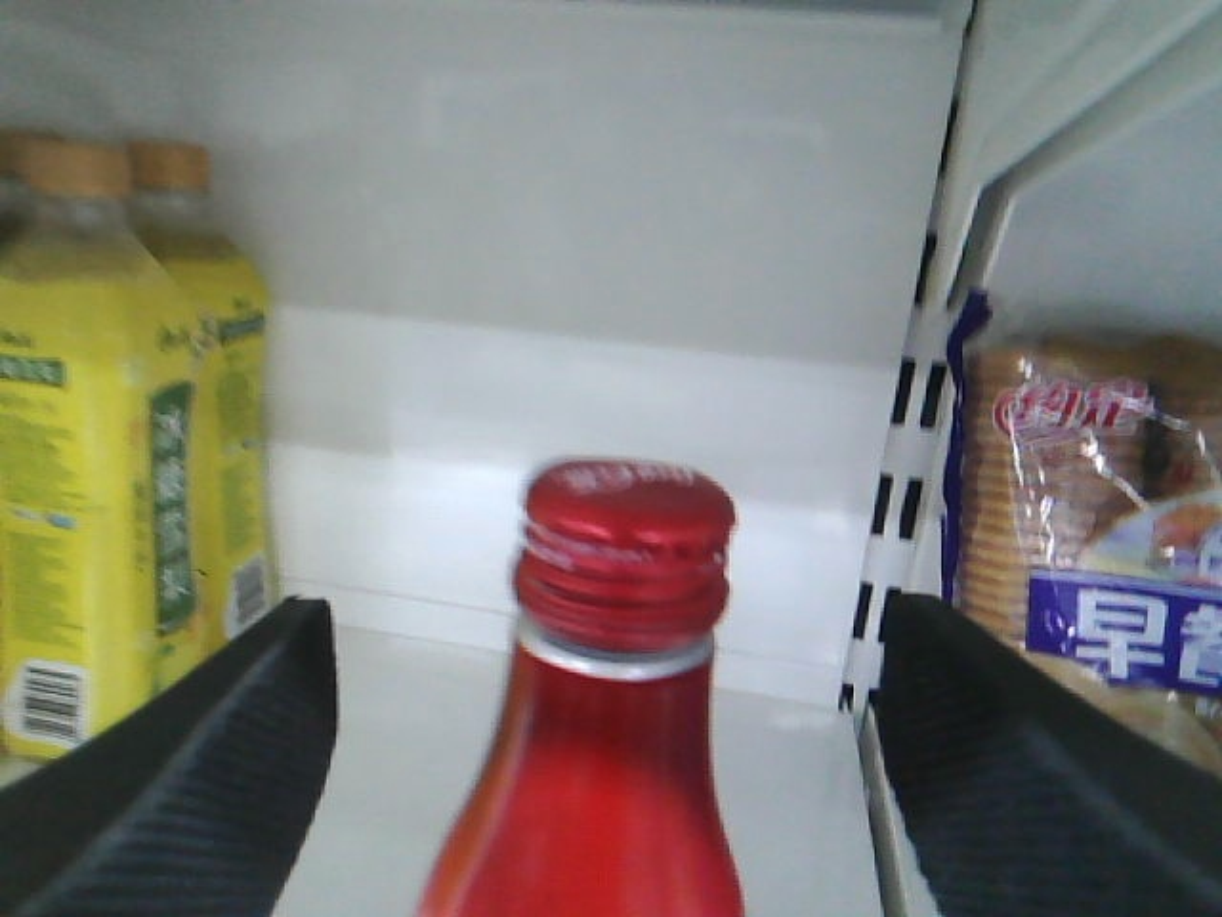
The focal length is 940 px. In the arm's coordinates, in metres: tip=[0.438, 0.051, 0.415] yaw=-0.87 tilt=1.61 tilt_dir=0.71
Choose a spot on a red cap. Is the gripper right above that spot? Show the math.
Red cap: pixel (621, 564)
Going straight down, the gripper lands at: (612, 668)
Gap right in the picture ≈ 0.000 m
Gap up in the picture ≈ -0.006 m (measured in the arm's xy plane; from this camera angle, the point appears above the landing spot)
Picture right, in the arm's axes = (cos(yaw), sin(yaw)) = (cos(-0.87), sin(-0.87)) = (0.645, -0.764)
Picture up, in the arm's axes = (-sin(yaw), cos(yaw)) = (0.764, 0.645)
Move = gap right × picture right + gap up × picture up = 0.000 × (0.645, -0.764) + (-0.006) × (0.764, 0.645) = (-0.005, -0.004) m
New position = tip + move = (0.438, 0.051) + (-0.005, -0.004) = (0.433, 0.047) m
Length of the move = √((-0.005)² + (-0.004)²) = 0.006 m
Lined up (within 0.02 m)? 0.006 < 0.02, so yes
